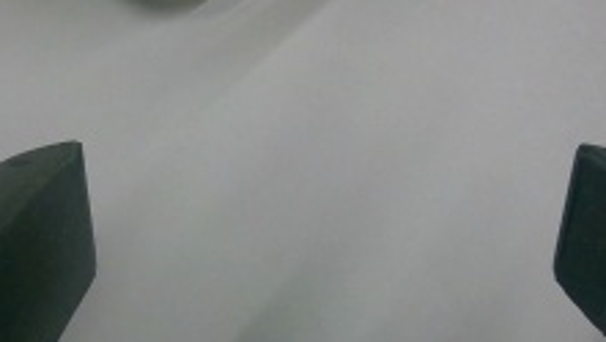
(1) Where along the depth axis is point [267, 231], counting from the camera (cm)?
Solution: 14.6 cm
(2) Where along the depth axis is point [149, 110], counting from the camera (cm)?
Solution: 16.9 cm
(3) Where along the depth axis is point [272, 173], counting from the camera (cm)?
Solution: 15.6 cm
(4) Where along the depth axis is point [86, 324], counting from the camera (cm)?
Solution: 13.0 cm
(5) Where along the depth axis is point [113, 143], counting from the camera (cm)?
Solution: 16.1 cm
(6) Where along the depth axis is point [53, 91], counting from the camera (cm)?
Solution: 17.3 cm
